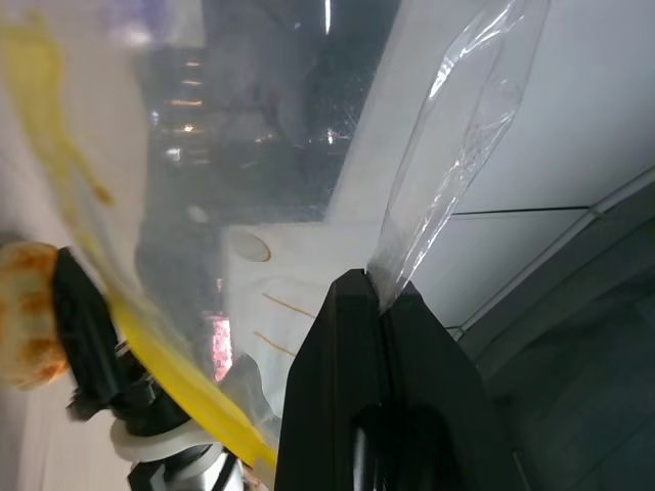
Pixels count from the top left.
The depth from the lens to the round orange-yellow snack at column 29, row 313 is 9.0 inches.
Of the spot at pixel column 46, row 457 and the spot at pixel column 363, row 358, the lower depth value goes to the spot at pixel column 363, row 358.
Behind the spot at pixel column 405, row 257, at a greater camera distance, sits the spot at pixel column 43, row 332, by 5.7 inches.
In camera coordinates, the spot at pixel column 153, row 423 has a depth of 8.1 inches.
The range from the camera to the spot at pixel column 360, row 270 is 3.5 inches.
